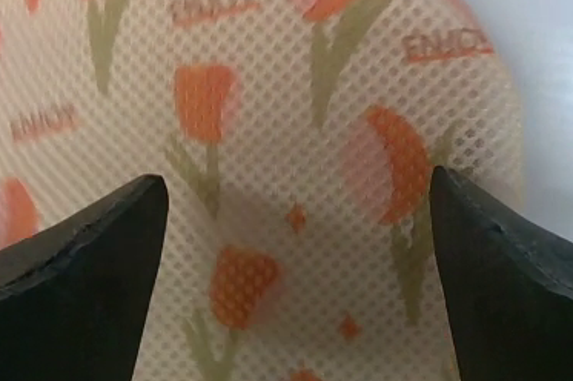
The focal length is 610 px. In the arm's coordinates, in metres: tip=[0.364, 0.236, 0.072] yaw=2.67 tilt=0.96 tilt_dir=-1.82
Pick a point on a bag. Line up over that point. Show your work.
Bag: at (255, 88)
Spot straight below the gripper: (306, 183)
Offset right in the picture ≈ -0.014 m
Offset up in the picture ≈ 0.024 m
Picture right, in the arm's axes = (cos(yaw), sin(yaw)) = (cos(2.67), sin(2.67)) = (-0.891, 0.454)
Picture up, in the arm's axes = (-sin(yaw), cos(yaw)) = (-0.454, -0.891)
Move = offset right * picture right + offset up * picture up = -0.014 * (-0.891, 0.454) + 0.024 * (-0.454, -0.891) = (0.002, -0.028) m
Goal = tip + move = (0.364, 0.236) + (0.002, -0.028) = (0.366, 0.208) m
Distance to move = sqrt(0.002^2 + (-0.028)^2) = 0.028 m
Lined up already (within 0.02 m)? 0.028 >= 0.02, so no
